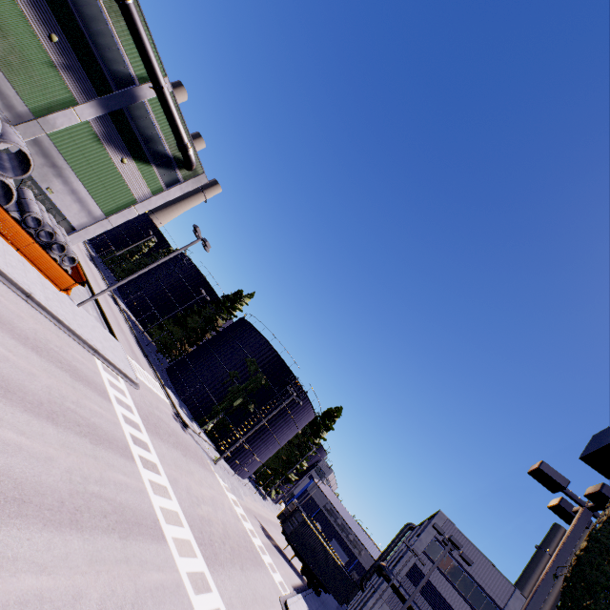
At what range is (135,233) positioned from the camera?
61.9 metres

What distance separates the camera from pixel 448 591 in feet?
95.0

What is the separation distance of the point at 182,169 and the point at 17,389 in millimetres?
25279

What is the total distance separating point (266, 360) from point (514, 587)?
1286 inches

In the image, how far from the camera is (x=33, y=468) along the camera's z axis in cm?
809

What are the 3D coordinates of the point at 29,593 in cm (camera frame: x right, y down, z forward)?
(-531, 555, 587)

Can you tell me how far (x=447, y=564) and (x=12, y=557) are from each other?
123ft

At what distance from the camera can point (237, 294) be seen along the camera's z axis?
157 feet

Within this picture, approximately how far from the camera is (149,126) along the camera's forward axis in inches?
1018

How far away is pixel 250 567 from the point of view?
18.9m

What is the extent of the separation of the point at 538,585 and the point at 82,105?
33.6 meters

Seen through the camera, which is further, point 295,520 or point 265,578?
point 295,520

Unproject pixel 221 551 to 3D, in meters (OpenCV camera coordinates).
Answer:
(-4.46, 13.19, 16.33)

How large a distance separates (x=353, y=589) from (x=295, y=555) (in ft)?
28.7

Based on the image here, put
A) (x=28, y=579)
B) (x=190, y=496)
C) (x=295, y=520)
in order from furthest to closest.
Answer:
(x=295, y=520)
(x=190, y=496)
(x=28, y=579)

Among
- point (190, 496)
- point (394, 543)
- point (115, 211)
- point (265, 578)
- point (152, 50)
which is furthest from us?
point (394, 543)

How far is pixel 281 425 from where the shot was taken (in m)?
38.5

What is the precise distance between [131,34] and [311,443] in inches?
2006

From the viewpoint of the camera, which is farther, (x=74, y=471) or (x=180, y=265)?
(x=180, y=265)

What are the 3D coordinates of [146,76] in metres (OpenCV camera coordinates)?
(-12.45, -17.90, 23.92)

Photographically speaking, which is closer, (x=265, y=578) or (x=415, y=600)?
(x=265, y=578)

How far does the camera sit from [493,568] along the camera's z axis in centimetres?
2956

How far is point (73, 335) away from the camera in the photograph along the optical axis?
1731 centimetres
